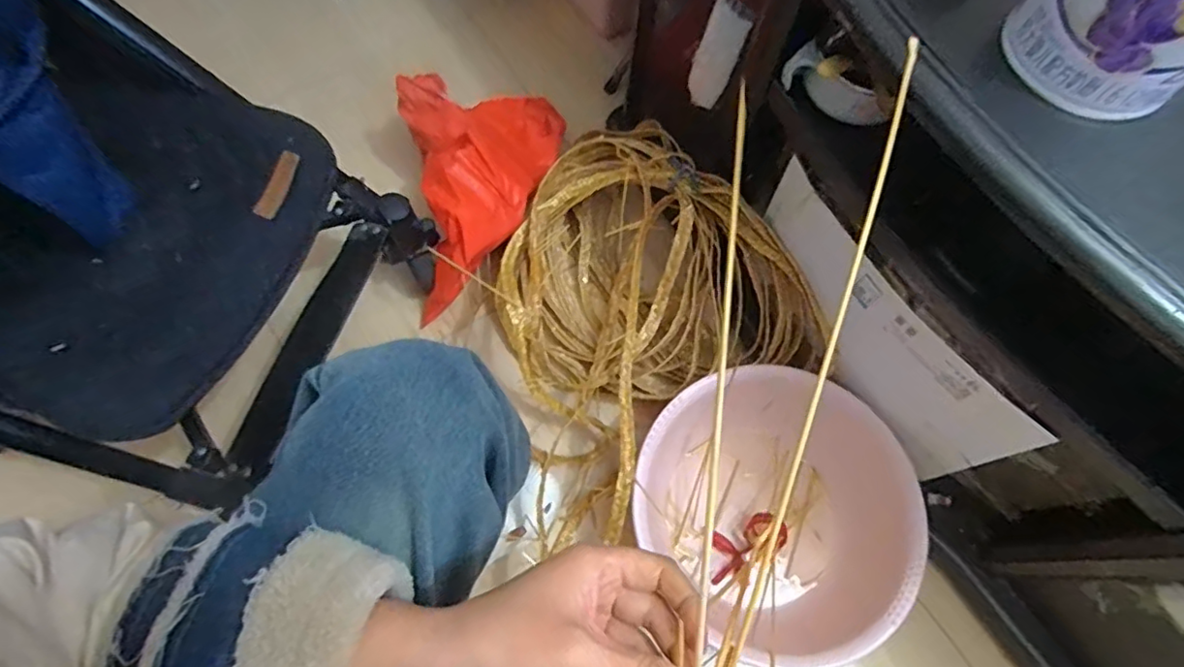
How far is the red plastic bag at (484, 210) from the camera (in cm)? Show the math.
Opposite edges: (400, 74), (426, 325)
Actual size ≈ 37.8 cm
Apparent size = √((426 − 400)² + (325 − 74)²) = 252 px
Focal length ≈ 600 px
Distance = focal length × actual size ÷ apparent size = 600 × 37.8 ÷ 252 = 90.0 cm
